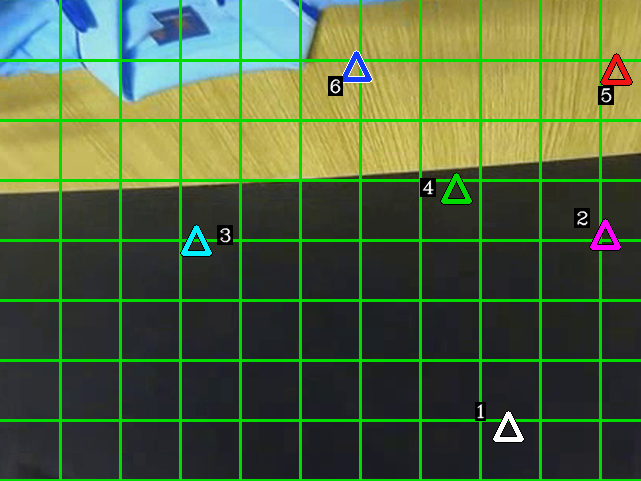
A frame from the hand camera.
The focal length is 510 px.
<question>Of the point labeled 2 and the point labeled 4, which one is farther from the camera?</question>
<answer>point labeled 4</answer>
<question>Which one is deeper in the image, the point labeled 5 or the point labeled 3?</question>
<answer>point labeled 3</answer>
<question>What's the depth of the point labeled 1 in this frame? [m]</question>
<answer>0.245</answer>
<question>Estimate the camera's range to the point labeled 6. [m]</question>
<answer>0.298</answer>
